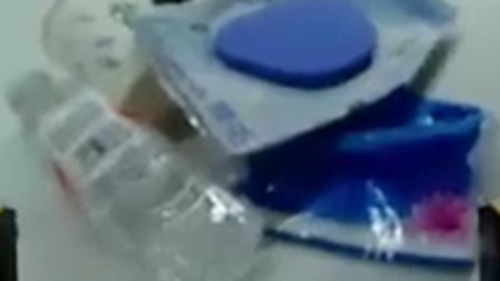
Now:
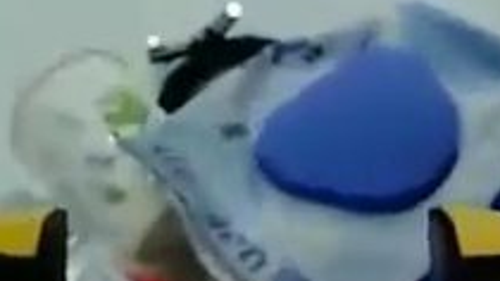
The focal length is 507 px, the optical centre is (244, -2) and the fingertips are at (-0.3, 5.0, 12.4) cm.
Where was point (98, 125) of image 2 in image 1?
[106, 18]
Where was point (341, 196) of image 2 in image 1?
[271, 72]
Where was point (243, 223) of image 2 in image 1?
[196, 74]
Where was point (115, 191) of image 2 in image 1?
[113, 61]
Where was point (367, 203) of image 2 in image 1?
[290, 79]
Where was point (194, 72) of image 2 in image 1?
[179, 1]
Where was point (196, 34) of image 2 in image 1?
out of view
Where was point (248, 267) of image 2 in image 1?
[195, 96]
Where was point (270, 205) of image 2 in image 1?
[217, 71]
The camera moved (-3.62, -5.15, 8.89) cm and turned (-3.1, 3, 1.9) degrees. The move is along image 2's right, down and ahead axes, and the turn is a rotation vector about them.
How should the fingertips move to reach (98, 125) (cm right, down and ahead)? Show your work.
Match in image 1: (106, 18)
Lens distortion: small
Corrected for the turn = (106, 18) rotated by (3.1, -3, -1.9) degrees = (77, -4)
Parallax in y = -4 − 125 = -129 px
Pixels from centre = -4 − (-2) = -2 px
Depth = (focal length × move down − pixels from centre × move ahead) / parallax = (507 × (-5.15) − (-2) × 8.89) / (-129) = (-2611.05 − (-17.78)) / (-129) = -2593.27 / (-129) = 20.1 cm
Right of the camera ≈ -6.1 cm
Down from the camera ≈ 5.3 cm
Offset = (right, down, depth) − fingertips = (-6.1, 5.3, 20.1) − (-0.3, 5.0, 12.4) = (-5.8, 0.3, 7.7) cm
Between the fingers? no
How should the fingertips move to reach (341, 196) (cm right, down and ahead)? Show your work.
Match in image 1: (271, 72)
Lens distortion: too large to triangulate
Estimated depth ≈ 17.9 cm
Right of the camera ≈ 3.7 cm
Down from the camera ≈ 7.5 cm
Offset = (right, down, depth) − fingertips = (3.7, 7.5, 17.9) − (-0.3, 5.0, 12.4) = (4.0, 2.5, 5.5) cm
Between the fingers? no
